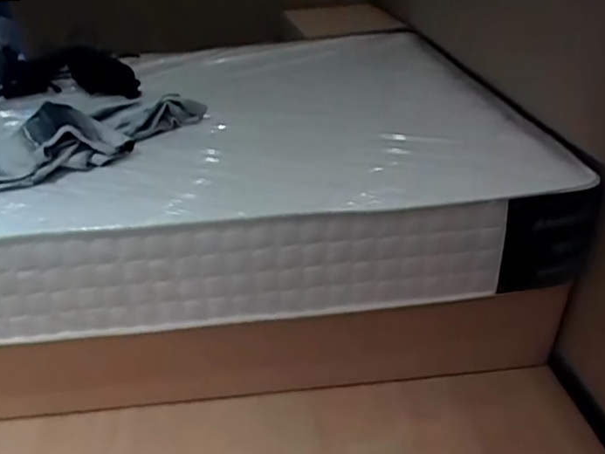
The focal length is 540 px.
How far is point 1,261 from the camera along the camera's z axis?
37.41 inches

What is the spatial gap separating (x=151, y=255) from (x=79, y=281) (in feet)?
0.484

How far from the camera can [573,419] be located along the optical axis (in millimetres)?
1151

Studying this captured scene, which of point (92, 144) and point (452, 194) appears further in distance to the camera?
point (92, 144)

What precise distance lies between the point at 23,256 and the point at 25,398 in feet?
1.222

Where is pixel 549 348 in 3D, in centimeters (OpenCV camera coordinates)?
(52.4, 25.9, 118.4)

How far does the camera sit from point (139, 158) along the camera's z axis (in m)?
1.145

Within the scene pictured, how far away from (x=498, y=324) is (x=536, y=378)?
167 mm

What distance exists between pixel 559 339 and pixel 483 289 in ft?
0.754

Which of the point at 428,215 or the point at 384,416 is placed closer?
the point at 428,215

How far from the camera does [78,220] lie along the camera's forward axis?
3.177ft

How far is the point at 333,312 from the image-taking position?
3.467ft

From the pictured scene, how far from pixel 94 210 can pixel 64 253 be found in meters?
0.095

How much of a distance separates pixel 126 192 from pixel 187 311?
25.8 cm

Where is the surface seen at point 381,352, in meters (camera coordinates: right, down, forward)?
(0.166, 0.264, 1.151)

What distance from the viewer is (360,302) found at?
1.054 metres

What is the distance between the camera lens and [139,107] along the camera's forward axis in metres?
1.318

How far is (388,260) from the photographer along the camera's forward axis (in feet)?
3.318

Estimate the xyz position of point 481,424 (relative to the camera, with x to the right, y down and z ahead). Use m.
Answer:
(0.382, 0.423, 1.184)

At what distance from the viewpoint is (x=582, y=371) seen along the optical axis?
1132mm

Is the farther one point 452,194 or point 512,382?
point 512,382
